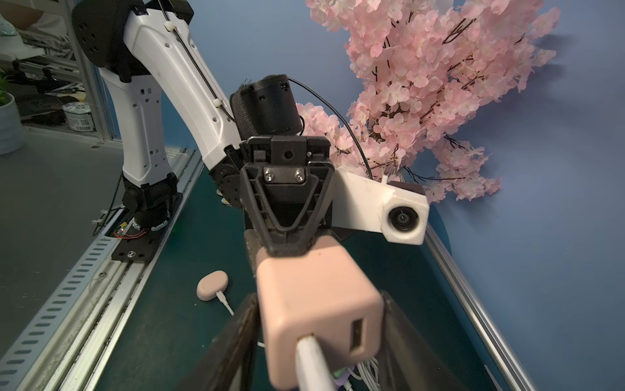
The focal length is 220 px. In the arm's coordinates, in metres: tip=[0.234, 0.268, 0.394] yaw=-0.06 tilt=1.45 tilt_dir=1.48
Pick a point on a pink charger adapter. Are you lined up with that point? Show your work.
Pink charger adapter: at (314, 297)
Spot straight below the gripper: (314, 307)
Gap right in the image ≈ -0.006 m
Gap up in the image ≈ -0.006 m (as if seen from straight overhead; perspective puts the point's pixel above the landing spot)
Image right, in the arm's axes = (cos(yaw), sin(yaw)) = (cos(-0.06), sin(-0.06)) = (0.998, -0.060)
Image up, in the arm's axes = (-sin(yaw), cos(yaw)) = (0.060, 0.998)
Move = gap right × image right + gap up × image up = -0.006 × (0.998, -0.060) + (-0.006) × (0.060, 0.998) = (-0.006, -0.006) m
New position = tip + move = (0.234, 0.268) + (-0.006, -0.006) = (0.228, 0.262) m
Length of the move = √((-0.006)² + (-0.006)²) = 0.008 m
Lined up (within 0.02 m)? 0.008 < 0.02, so yes
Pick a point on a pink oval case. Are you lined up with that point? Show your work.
Pink oval case: at (212, 286)
Spot straight below the gripper: (314, 307)
Gap right in the image ≈ -0.111 m
Gap up in the image ≈ 0.210 m
Image right, in the arm's axes = (cos(yaw), sin(yaw)) = (cos(-0.06), sin(-0.06)) = (0.998, -0.060)
Image up, in the arm's axes = (-sin(yaw), cos(yaw)) = (0.060, 0.998)
Move = gap right × image right + gap up × image up = -0.111 × (0.998, -0.060) + 0.210 × (0.060, 0.998) = (-0.098, 0.216) m
New position = tip + move = (0.234, 0.268) + (-0.098, 0.216) = (0.136, 0.484) m
Length of the move = √((-0.098)² + 0.216²) = 0.237 m
Lined up (within 0.02 m)? 0.237 ≥ 0.02, so no
